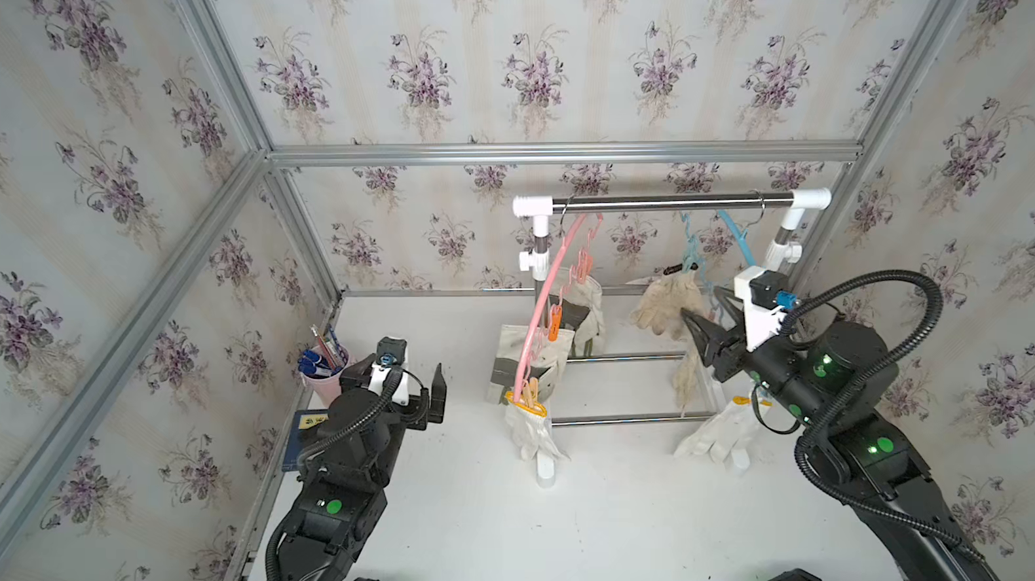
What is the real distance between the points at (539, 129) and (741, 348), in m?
0.652
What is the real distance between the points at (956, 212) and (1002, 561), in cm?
54.7
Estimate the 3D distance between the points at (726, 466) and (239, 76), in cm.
114.2
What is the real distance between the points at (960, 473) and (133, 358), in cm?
124.1
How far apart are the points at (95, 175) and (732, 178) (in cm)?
109.3
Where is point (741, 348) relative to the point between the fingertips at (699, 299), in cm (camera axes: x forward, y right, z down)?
-8.5, 2.2, 6.3
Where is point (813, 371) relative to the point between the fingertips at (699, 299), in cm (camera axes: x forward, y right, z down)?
-14.9, 6.8, 8.4
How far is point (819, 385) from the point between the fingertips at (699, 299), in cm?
19.4
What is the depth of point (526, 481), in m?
0.910
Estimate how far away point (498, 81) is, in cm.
89.6
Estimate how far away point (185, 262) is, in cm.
72.4
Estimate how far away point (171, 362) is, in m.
0.745
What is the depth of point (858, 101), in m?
0.916
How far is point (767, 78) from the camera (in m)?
0.894
